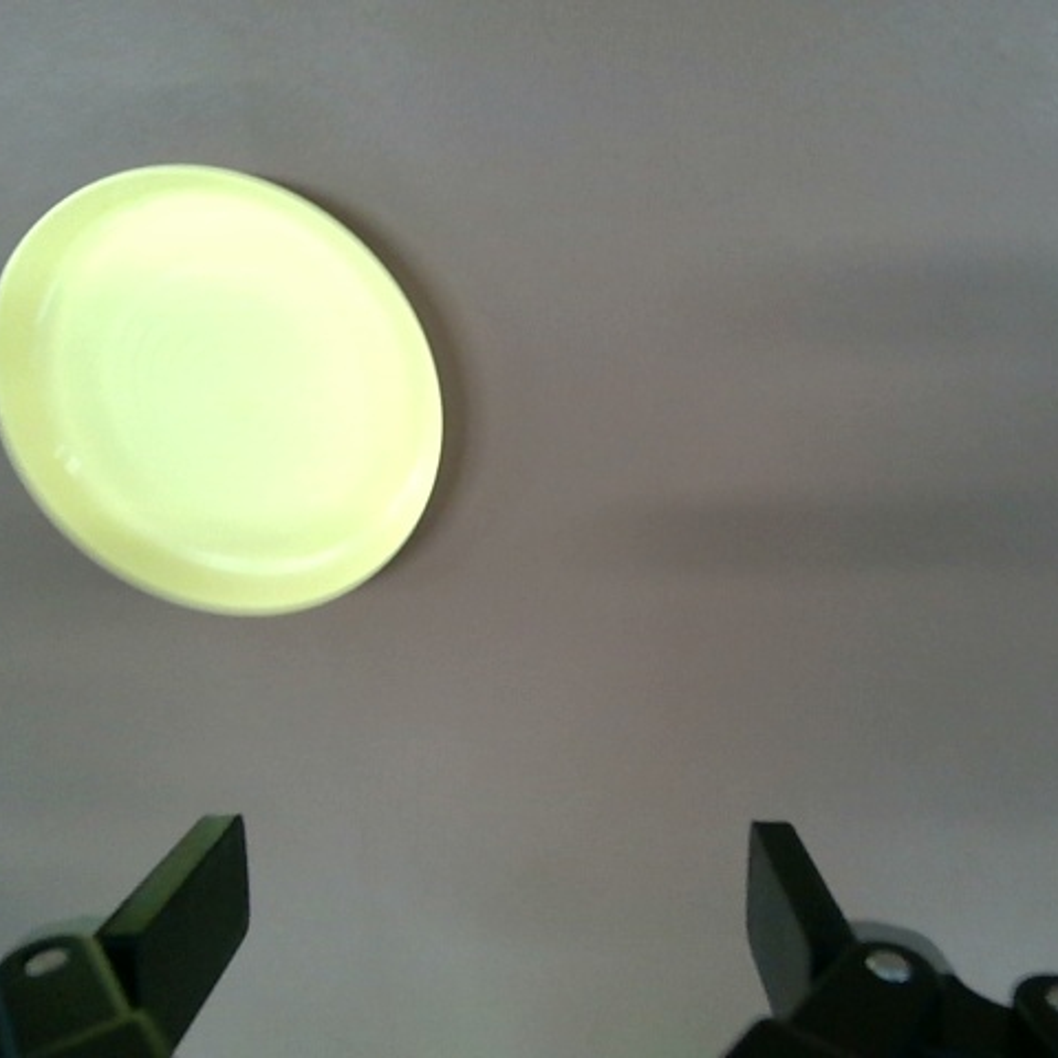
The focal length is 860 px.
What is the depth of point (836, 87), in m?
0.310
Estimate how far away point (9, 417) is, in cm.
35.4
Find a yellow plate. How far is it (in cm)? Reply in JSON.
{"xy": [212, 369], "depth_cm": 35.8}
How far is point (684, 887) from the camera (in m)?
0.468
